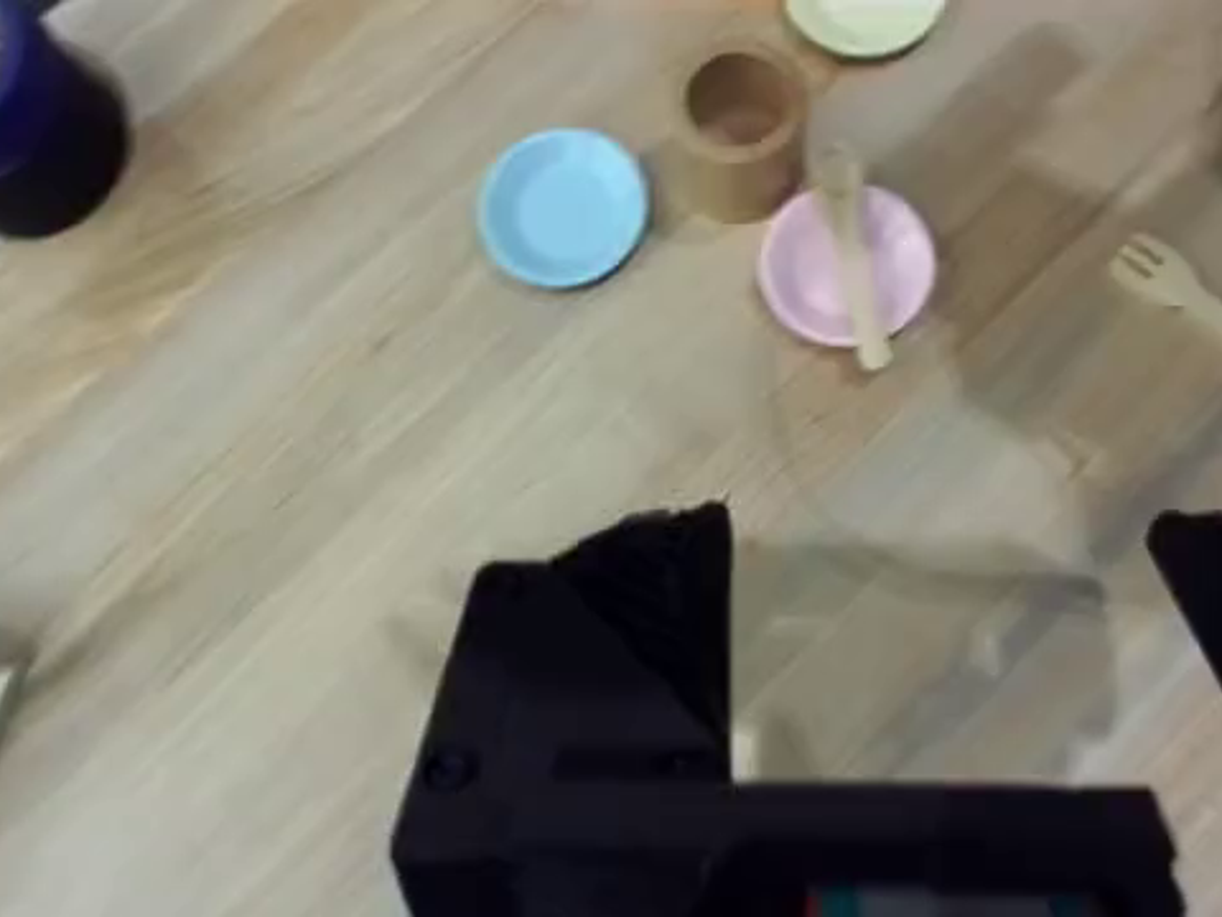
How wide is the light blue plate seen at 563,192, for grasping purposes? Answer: roughly 80 millimeters
